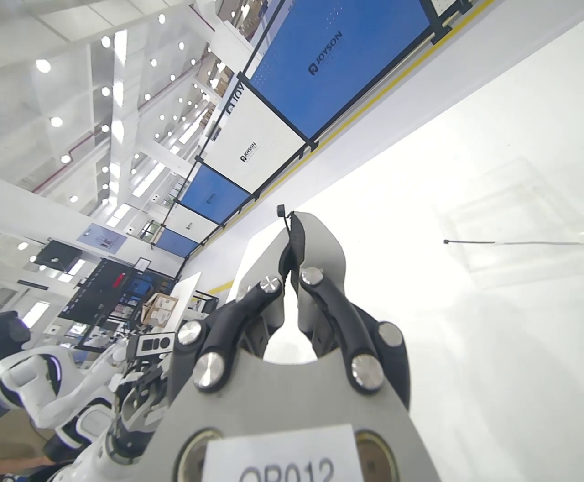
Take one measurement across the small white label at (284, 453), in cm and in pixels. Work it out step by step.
True span ≈ 3.3 cm
Edge pixels: (205, 453), (357, 453)
Span in the image = 357 − 205 = 152 px
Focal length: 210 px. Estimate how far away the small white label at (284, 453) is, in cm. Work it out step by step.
Depth = focal length × true span ÷ span in the image = 210 × 3.3 ÷ 152 = 4.6 cm
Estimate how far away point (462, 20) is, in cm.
152.9
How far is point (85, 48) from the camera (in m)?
3.090
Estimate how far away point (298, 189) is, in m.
2.212
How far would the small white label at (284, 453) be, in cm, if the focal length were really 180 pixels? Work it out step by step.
Depth = focal length × true span ÷ span in the image = 180 × 3.3 ÷ 152 = 3.9 cm
